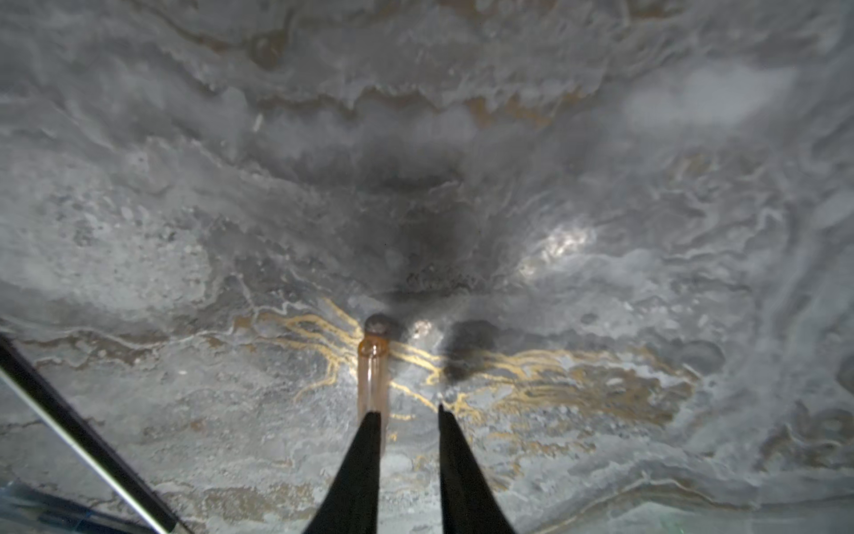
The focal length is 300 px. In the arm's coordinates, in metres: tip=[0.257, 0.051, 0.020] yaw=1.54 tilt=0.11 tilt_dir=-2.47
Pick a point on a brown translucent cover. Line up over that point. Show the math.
Brown translucent cover: at (372, 369)
Going straight down, the gripper lands at: (418, 395)
Gap right in the image ≈ -0.016 m
Gap up in the image ≈ 0.012 m
Image right, in the arm's axes = (cos(yaw), sin(yaw)) = (cos(1.54), sin(1.54)) = (0.031, 1.000)
Image up, in the arm's axes = (-sin(yaw), cos(yaw)) = (-1.000, 0.031)
Move = gap right × image right + gap up × image up = -0.016 × (0.031, 1.000) + 0.012 × (-1.000, 0.031) = (-0.012, -0.016) m
New position = tip + move = (0.257, 0.051) + (-0.012, -0.016) = (0.245, 0.035) m
Distance to move = √((-0.012)² + (-0.016)²) = 0.02000 m
Lined up already (within 0.02 m)? 0.02000 ≥ 0.02, so no
